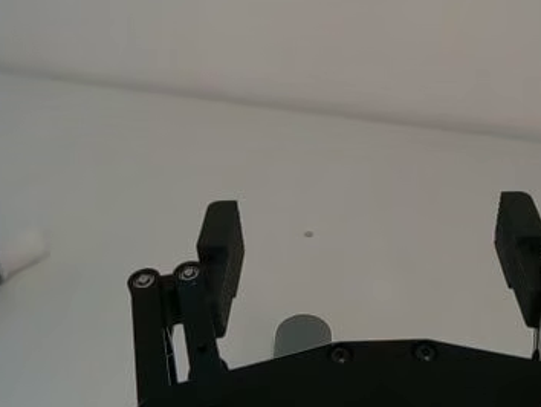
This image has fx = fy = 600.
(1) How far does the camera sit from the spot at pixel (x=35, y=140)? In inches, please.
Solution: 19.8 in
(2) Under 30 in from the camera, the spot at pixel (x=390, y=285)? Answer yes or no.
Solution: yes
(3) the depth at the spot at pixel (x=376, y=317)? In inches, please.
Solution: 13.4 in
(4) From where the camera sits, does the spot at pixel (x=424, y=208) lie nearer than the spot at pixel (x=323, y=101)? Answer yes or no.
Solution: yes
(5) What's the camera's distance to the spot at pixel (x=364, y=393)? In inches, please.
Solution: 4.3 in
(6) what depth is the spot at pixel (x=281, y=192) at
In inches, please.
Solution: 17.2 in
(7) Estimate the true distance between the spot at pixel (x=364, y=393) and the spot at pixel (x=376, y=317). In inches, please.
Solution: 9.3 in
